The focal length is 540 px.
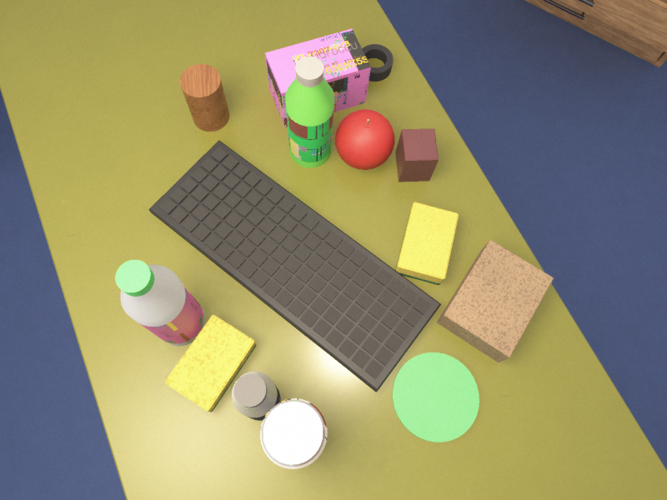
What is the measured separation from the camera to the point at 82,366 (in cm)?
136.4

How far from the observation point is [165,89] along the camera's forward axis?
75.2 centimetres

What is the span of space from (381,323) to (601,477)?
0.295 meters

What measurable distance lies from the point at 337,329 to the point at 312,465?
5.95 inches

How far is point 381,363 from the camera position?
0.619 m

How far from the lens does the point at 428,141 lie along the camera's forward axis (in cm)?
67.1

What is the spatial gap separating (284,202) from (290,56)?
18.7cm

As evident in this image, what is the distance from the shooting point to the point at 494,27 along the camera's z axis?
1.785 m

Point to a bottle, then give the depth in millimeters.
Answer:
(159,302), 500 millimeters

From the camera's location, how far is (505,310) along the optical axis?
61.8 centimetres

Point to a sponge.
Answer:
(427, 243)

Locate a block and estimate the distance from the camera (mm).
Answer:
[416,155], 664 mm

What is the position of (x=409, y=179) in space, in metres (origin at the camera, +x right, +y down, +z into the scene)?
(0.100, -0.093, 0.709)

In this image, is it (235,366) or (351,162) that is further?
(351,162)

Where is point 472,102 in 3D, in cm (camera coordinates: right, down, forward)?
(43.2, -45.8, 167.9)

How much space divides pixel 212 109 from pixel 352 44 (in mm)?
198

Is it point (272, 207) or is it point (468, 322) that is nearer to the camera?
point (468, 322)

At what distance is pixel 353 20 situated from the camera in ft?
2.644

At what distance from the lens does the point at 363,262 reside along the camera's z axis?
0.660 m

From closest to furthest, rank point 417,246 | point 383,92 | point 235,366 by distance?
point 235,366
point 417,246
point 383,92
